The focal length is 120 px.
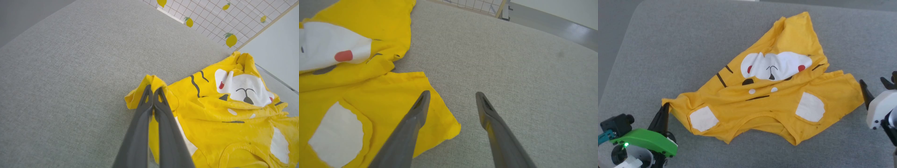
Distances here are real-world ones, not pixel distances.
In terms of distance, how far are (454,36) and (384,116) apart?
0.168 m

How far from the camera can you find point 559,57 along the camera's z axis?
0.719ft

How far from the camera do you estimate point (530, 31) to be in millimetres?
248

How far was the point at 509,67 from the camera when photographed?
190mm

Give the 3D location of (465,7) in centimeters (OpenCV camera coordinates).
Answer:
(10.6, -47.5, 70.4)

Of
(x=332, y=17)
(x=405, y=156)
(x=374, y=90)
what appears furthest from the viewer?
(x=332, y=17)

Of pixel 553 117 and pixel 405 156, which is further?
pixel 553 117

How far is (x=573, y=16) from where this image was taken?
0.704 m

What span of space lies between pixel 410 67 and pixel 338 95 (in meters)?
0.098

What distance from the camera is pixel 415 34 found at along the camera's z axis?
0.199 metres

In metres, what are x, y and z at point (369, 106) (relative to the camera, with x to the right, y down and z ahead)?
(-0.093, 0.027, 0.134)

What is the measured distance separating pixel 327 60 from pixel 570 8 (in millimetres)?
1166

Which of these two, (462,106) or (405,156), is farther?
(462,106)

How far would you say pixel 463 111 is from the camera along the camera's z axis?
0.151 m

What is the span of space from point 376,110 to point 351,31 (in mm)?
127

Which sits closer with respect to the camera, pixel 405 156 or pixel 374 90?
pixel 405 156

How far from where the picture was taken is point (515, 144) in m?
0.058

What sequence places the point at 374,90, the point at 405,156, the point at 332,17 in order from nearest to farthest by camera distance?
the point at 405,156 → the point at 374,90 → the point at 332,17

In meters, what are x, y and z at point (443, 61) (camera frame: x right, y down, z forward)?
(-0.007, -0.035, 0.181)

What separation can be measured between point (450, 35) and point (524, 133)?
18.9cm

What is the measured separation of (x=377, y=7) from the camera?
8.18 inches

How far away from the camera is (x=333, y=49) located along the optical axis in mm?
146

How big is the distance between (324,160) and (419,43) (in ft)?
0.631
